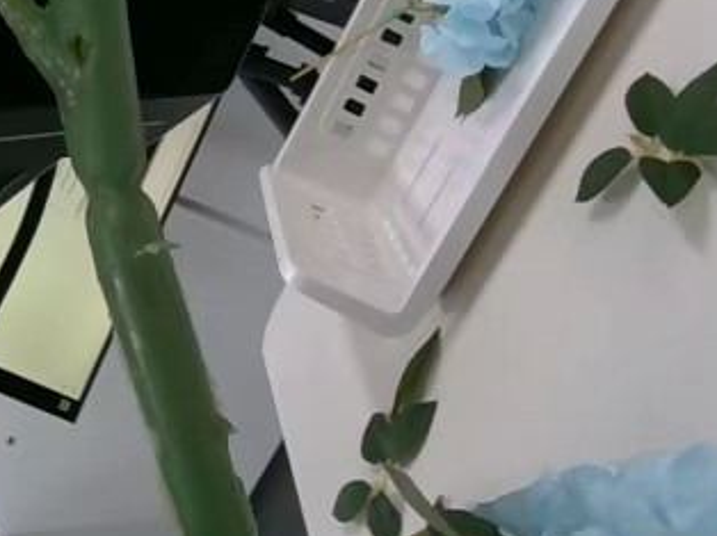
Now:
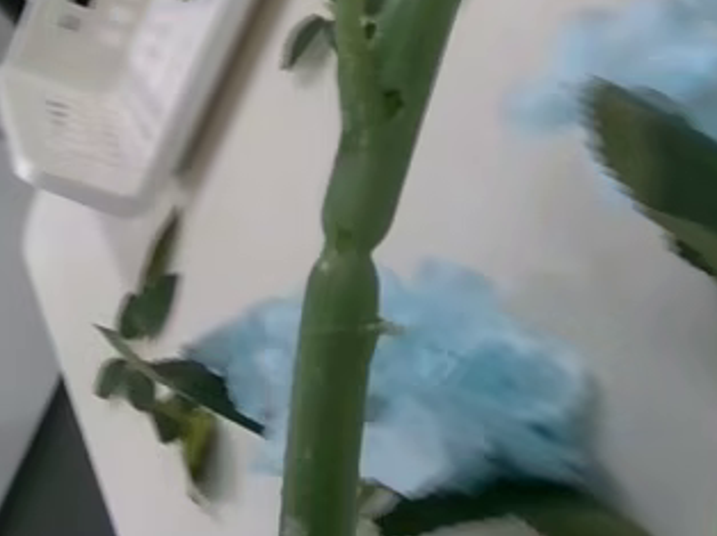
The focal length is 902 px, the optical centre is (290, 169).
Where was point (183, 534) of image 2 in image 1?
out of view
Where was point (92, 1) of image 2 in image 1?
[363, 109]
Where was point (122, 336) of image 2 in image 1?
[368, 459]
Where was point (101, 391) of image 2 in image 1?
[340, 514]
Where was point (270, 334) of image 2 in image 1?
[593, 511]
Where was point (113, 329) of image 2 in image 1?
[356, 448]
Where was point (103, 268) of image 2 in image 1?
[350, 381]
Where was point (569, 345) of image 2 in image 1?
out of view
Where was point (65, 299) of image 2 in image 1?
[304, 407]
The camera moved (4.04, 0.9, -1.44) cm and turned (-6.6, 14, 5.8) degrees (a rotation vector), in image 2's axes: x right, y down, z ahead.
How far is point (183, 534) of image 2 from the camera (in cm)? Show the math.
In image 1: out of view, so can't triangulate
Depth ≈ 55.5 cm
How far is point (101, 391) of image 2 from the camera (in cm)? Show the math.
In image 1: (340, 514)
Lens distortion: small
With the camera's turn undone = (340, 514) rotated by (6.6, -14, -5.8) degrees = (149, 407)
Disparity in x = 149 - 101 = 48 px
Pixels from centre = 149 - 290 = -141 px
Depth = (focal length * move right - pixels from centre * move ahead) / disparity = (902 * 4.04 - (-141) * (-1.44)) / 48 = (3644.08 - 203.04) / 48 = 3441.04 / 48 = 71.7 cm
